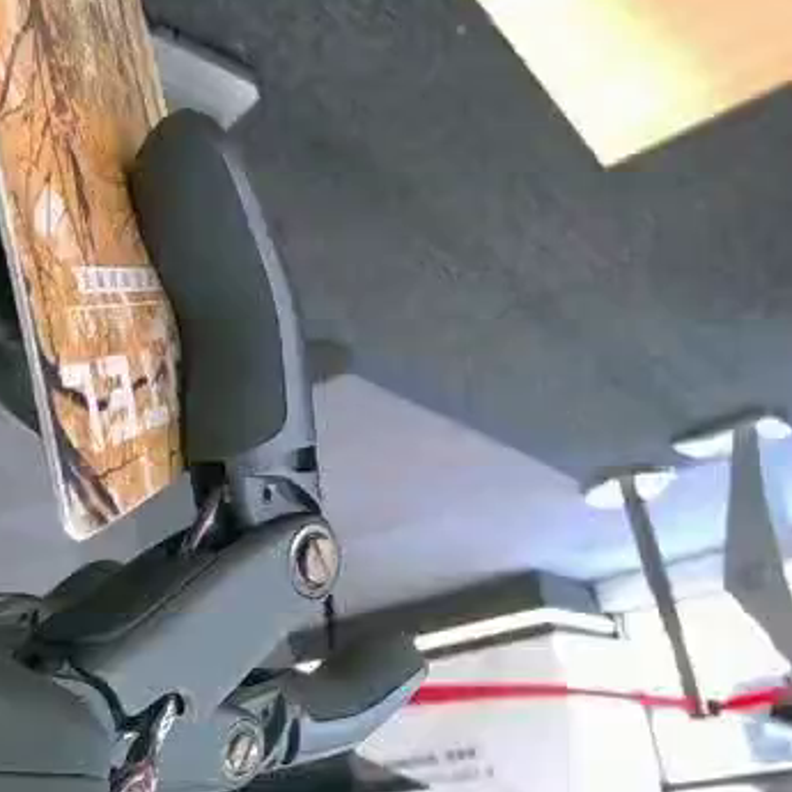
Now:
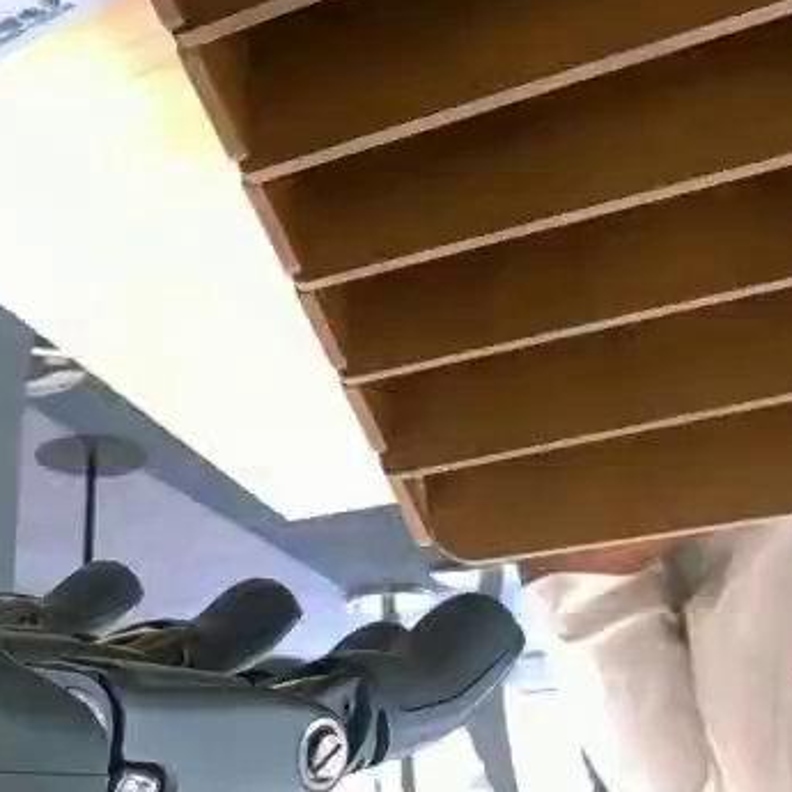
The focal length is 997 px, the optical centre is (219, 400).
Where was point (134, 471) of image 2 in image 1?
[342, 375]
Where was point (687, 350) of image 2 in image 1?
out of view
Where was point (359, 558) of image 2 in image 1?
[593, 444]
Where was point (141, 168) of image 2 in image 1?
out of view
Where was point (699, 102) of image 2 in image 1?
out of view
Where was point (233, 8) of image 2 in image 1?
out of view
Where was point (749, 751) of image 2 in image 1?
out of view
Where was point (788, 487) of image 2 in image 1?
out of view
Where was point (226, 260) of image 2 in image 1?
out of view
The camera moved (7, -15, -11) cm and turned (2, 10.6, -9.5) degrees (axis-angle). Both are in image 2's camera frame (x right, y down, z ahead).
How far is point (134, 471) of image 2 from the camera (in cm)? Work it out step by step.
In image 1: (342, 375)
Lens distortion: small
Corrected for the turn = (342, 375) rotated by (-2, -10.6, 9.5) degrees = (157, 415)
Parallax in y = 415 - 471 = -56 px
Pixels from centre = 415 - 400 = 15 px
Depth = (focal length * move down - pixels from centre * move ahead) / parallax = (997 * (-15) - 15 * (-11)) / (-56) = (-14955 - (-165)) / (-56) = -14790 / (-56) = 264.1 cm
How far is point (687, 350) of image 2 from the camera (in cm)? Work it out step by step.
In image 1: out of view, so can't triangulate
Depth ≈ 20.0 cm
